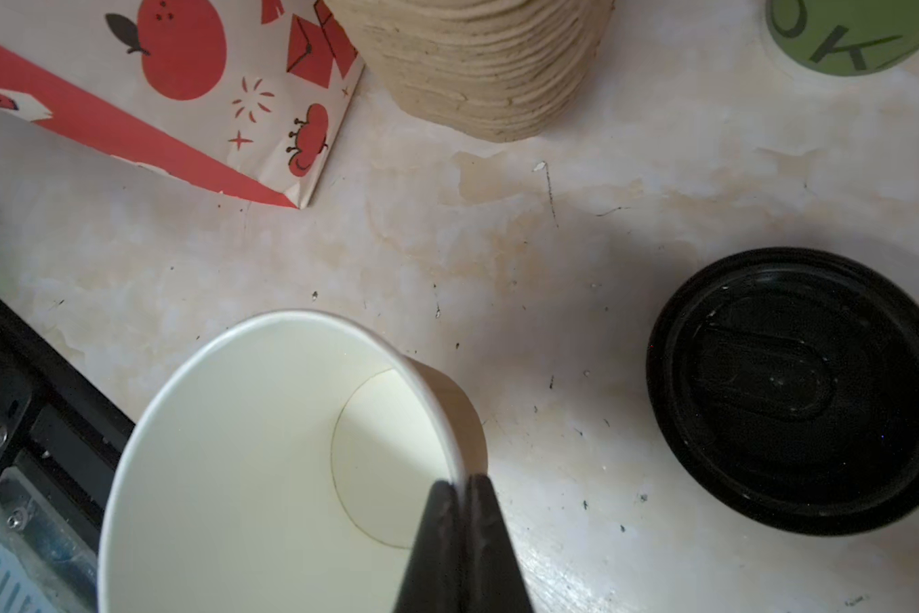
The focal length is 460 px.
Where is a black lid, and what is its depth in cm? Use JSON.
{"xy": [805, 390], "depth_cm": 18.0}
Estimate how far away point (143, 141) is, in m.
0.197
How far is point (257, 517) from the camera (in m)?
0.136
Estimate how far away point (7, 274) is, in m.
0.334
